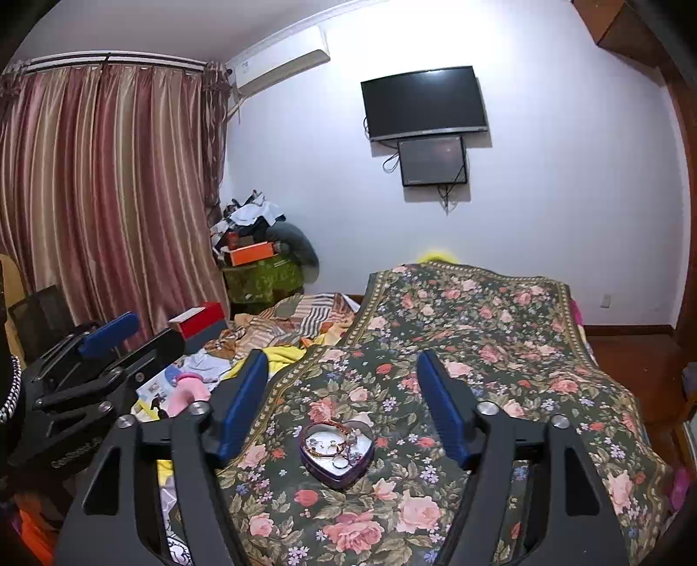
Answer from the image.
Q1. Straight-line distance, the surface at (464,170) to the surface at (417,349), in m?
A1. 1.213 metres

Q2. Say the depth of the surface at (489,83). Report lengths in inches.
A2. 42.0 inches

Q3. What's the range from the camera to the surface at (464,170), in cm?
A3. 129.9 centimetres

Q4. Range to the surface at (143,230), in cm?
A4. 145.0 centimetres

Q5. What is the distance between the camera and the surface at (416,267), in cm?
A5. 95.6 centimetres

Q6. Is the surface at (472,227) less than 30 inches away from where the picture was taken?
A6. nope

